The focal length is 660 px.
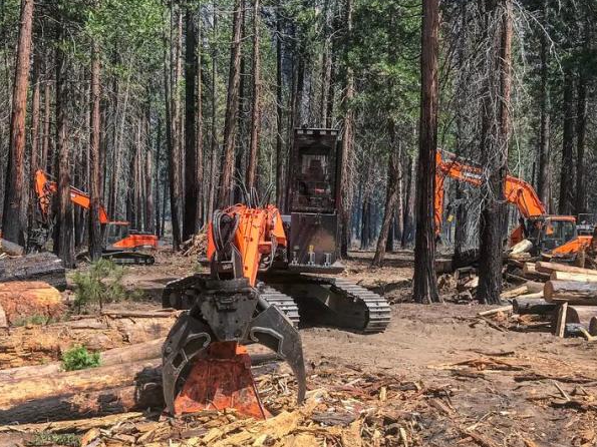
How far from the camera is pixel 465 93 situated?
14.4 metres

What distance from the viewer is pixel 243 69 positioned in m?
31.4

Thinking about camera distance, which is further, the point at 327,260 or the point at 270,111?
the point at 270,111

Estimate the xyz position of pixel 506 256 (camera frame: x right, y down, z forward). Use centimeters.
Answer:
(524, 83, 1708)

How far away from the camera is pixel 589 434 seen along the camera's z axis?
19.6ft

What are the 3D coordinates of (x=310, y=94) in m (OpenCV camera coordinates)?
(0.62, -6.93, 35.53)

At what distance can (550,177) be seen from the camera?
144ft

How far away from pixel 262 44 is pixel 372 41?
254 inches

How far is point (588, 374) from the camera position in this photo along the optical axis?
8.11m

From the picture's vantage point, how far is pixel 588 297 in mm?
11416

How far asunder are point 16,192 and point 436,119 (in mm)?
10245

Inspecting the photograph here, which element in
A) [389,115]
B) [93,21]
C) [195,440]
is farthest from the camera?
[389,115]

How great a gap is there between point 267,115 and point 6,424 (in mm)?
26503

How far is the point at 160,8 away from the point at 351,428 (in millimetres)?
18867

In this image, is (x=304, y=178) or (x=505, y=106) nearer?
(x=304, y=178)

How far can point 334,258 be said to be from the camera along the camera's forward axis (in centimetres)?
1027

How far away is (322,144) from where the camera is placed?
10626 mm

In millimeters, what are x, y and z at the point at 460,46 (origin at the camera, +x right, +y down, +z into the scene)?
(3616, -3985, 15126)

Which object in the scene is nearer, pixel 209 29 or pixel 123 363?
pixel 123 363

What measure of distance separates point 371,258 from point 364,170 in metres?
10.4

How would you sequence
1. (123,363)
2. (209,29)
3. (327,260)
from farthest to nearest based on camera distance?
1. (209,29)
2. (327,260)
3. (123,363)

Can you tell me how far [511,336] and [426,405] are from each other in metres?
4.94

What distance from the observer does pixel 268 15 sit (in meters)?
26.0
